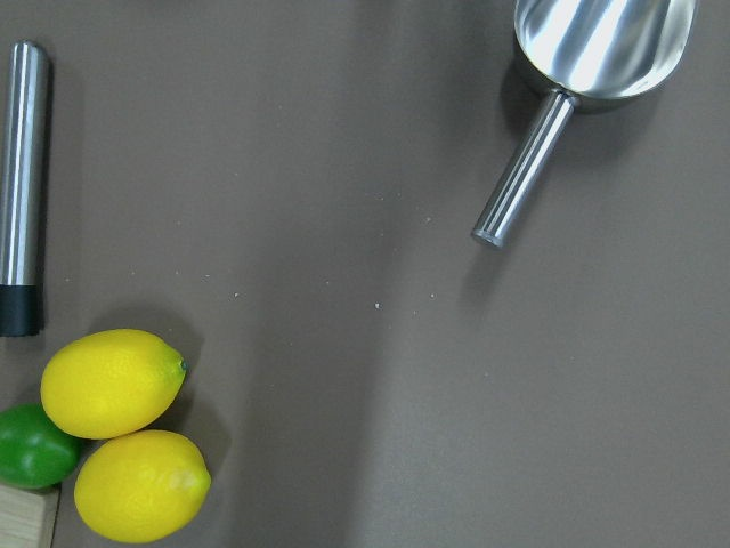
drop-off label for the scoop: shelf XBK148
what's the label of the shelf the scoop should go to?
the scoop should go to shelf XBK148.
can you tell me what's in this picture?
a brownish-grey surface with a metal scoop at the top right, a metal rod with a black end on the left, and two yellow lemons beside a green fruit and a bit of pale wood at the bottom left.
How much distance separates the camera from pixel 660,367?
Approximately 32.9 centimeters.
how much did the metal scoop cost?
i can't tell what it cost from a photo.
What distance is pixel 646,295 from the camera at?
Approximately 33.0 centimeters.
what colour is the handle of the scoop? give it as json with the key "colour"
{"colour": "silver"}
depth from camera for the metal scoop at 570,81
Approximately 30.3 centimeters.
